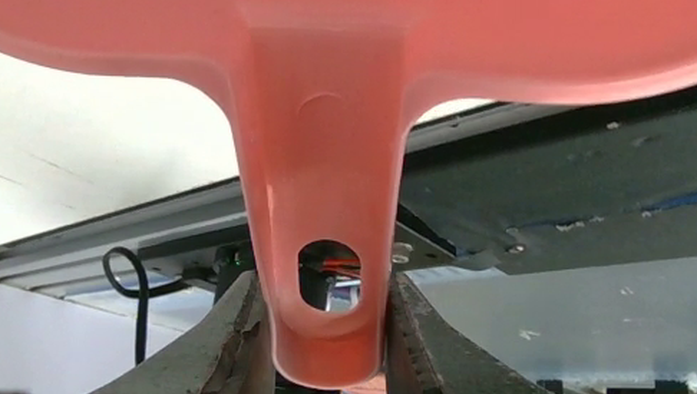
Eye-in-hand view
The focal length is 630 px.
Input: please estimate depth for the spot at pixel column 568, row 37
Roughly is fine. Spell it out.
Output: Eight centimetres.
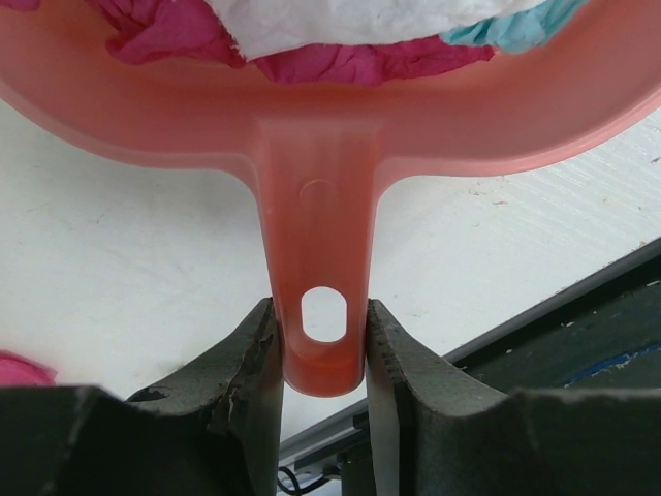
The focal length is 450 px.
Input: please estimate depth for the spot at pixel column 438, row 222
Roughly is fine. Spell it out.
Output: Seventeen centimetres.
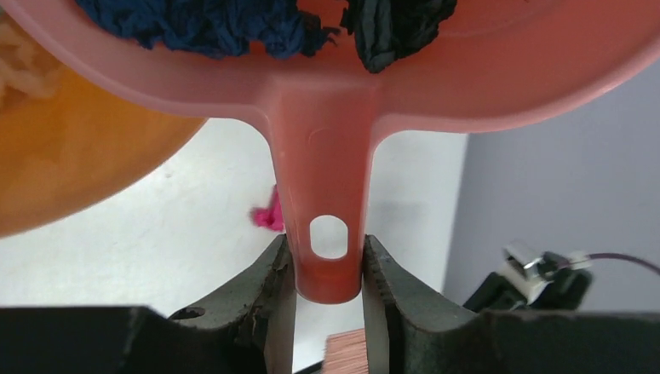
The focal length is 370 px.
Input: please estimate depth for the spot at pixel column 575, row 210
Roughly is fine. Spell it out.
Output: Sixty-six centimetres.
